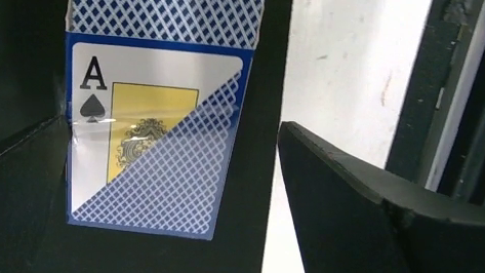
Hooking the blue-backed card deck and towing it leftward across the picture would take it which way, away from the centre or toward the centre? away from the centre
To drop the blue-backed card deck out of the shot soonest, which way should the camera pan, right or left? right
